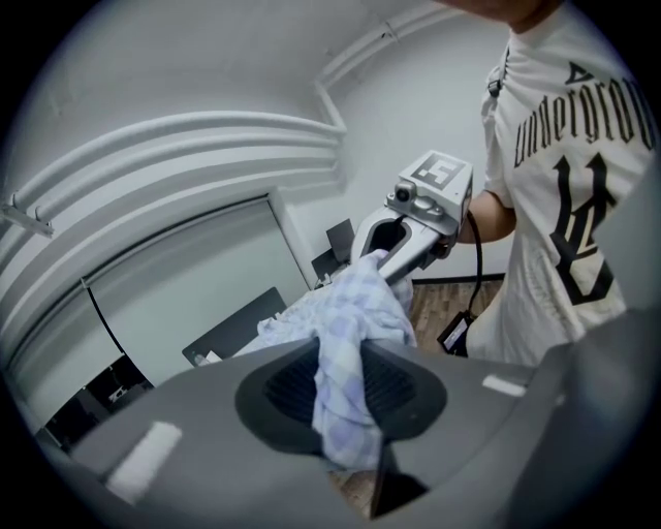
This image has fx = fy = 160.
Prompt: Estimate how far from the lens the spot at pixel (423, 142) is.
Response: 131.9cm

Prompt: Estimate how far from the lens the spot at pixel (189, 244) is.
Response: 97.4cm

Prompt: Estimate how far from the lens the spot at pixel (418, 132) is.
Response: 129.4cm

